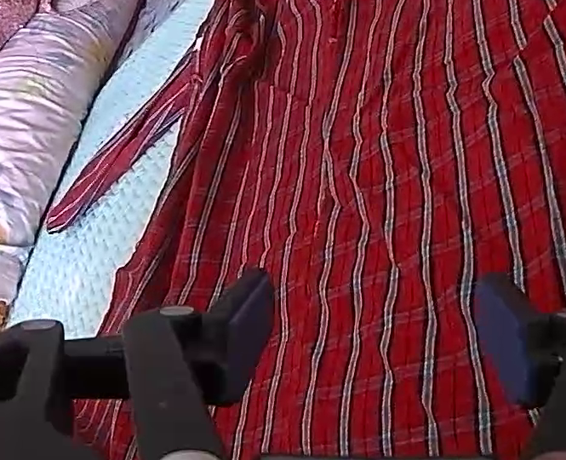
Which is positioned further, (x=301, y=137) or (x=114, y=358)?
(x=301, y=137)

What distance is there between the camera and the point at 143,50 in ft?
3.893

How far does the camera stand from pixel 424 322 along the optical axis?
28.7 cm

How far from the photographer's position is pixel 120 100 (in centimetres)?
109.0

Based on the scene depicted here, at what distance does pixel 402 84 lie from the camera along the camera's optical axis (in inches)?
15.57

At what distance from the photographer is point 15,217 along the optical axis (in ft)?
3.354

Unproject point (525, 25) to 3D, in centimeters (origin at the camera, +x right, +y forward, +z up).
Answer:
(13.8, 33.1, 11.6)

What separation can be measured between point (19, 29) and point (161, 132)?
0.699 meters

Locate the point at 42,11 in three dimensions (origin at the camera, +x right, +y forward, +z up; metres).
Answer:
(-0.553, 1.291, 0.462)

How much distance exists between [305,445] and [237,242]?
0.649 feet

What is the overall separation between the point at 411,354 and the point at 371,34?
0.903 feet

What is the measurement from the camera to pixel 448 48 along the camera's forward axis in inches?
14.90

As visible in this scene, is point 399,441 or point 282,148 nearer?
point 399,441

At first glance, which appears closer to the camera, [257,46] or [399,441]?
[399,441]

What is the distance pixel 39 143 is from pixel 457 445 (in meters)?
1.035

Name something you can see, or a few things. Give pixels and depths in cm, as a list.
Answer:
- red plaid shirt (464,106): 34.0 cm

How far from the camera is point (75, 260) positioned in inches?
31.84

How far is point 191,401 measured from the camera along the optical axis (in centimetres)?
7.7
